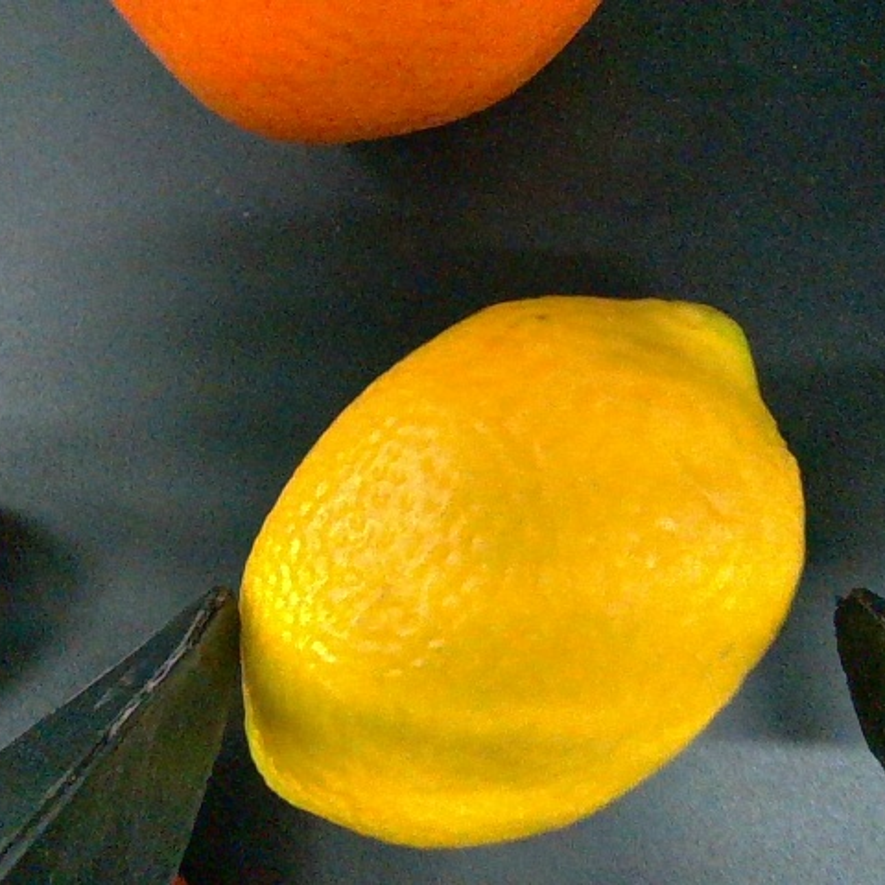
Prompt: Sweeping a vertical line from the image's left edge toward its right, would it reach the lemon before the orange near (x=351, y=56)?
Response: no

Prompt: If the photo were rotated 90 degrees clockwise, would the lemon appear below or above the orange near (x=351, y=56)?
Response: below

